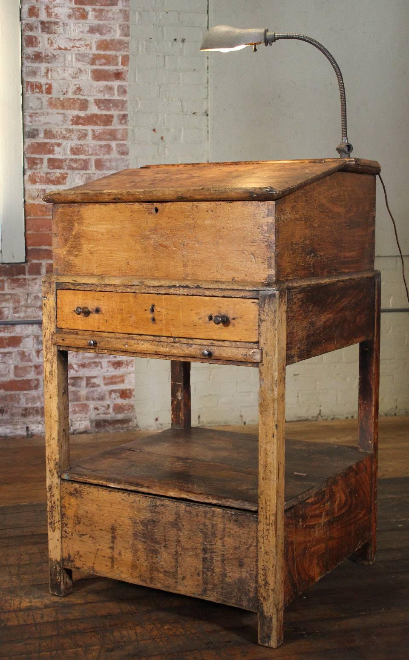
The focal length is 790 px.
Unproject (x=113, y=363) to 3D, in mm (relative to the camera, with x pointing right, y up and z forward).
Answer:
(-476, -177, 4113)

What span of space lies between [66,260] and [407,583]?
4.55ft

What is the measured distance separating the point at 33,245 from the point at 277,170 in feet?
7.02

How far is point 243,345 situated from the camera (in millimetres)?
1917

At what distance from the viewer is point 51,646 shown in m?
1.98

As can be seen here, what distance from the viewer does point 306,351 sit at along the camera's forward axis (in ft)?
6.66

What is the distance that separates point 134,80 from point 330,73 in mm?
1042

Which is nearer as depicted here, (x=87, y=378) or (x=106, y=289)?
(x=106, y=289)

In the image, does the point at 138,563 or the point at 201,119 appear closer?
the point at 138,563

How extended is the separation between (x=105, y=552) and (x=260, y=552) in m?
0.49

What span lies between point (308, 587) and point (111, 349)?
2.77ft

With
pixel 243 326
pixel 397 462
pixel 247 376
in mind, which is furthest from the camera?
pixel 247 376

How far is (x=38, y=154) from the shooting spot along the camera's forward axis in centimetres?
393

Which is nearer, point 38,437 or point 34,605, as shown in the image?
point 34,605

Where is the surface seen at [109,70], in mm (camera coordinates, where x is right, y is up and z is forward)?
(-481, 1311, 3969)

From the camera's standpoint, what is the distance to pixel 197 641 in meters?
2.01

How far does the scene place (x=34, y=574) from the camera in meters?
2.43

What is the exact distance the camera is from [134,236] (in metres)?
2.10

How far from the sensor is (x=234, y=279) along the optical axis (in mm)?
1945

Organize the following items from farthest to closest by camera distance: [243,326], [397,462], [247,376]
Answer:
1. [247,376]
2. [397,462]
3. [243,326]

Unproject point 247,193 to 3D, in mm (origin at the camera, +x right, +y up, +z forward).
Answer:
(102, 327, 1874)

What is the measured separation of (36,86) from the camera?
390 cm

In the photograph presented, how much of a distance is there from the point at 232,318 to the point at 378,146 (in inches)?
105
